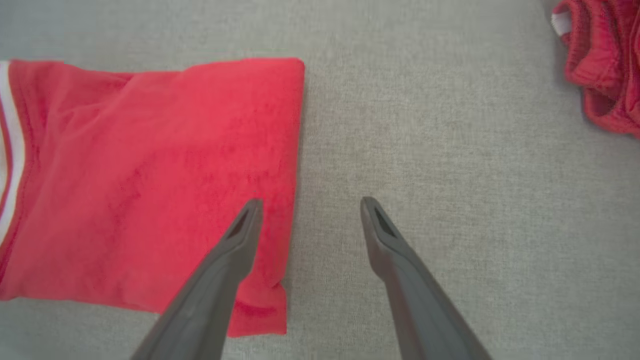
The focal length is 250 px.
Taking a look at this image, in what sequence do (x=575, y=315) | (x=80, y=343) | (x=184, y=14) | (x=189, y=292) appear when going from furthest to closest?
(x=184, y=14) → (x=80, y=343) → (x=575, y=315) → (x=189, y=292)

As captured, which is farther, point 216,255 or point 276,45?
point 276,45

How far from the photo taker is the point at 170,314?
2.37 inches

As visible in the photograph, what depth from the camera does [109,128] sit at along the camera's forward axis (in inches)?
5.65

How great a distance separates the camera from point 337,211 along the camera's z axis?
0.154 m

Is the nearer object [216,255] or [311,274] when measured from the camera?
[216,255]

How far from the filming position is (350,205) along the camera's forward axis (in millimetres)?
154

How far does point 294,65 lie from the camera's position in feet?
0.500

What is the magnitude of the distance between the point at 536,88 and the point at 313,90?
15.3cm

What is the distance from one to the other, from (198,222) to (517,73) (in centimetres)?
23.0

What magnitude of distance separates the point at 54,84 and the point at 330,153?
19.1cm

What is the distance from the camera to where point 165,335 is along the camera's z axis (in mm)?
56

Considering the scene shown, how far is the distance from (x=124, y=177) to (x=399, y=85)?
0.183 metres

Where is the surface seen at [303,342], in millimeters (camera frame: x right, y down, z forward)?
(-10, 87, 147)

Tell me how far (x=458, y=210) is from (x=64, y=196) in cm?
23.9

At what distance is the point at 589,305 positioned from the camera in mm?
136

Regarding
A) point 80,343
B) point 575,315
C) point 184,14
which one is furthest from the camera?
point 184,14

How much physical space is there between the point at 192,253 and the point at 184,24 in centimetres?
18.5

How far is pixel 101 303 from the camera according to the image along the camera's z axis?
14.7 cm

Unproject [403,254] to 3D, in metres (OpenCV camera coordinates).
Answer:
(0.027, 0.018, 0.079)

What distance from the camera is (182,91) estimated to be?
0.149 metres

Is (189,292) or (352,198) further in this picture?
(352,198)

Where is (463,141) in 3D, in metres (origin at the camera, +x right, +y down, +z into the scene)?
(0.092, -0.037, 0.156)
